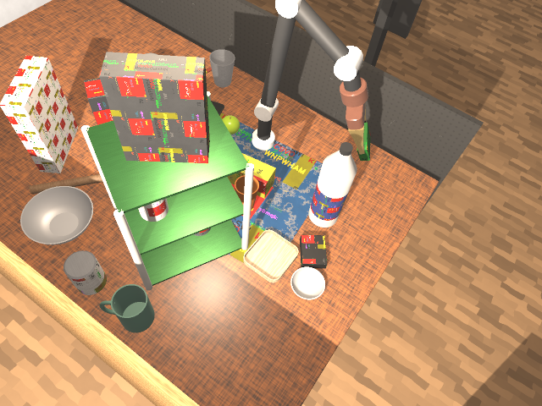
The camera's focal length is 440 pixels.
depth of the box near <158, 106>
30.0 inches.
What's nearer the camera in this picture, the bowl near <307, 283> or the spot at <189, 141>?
The spot at <189, 141>.
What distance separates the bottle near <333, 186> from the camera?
43.2 inches.
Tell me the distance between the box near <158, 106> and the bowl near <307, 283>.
24.9 inches.
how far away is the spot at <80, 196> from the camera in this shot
47.9 inches.
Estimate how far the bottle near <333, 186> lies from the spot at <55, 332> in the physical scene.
57.2 inches.
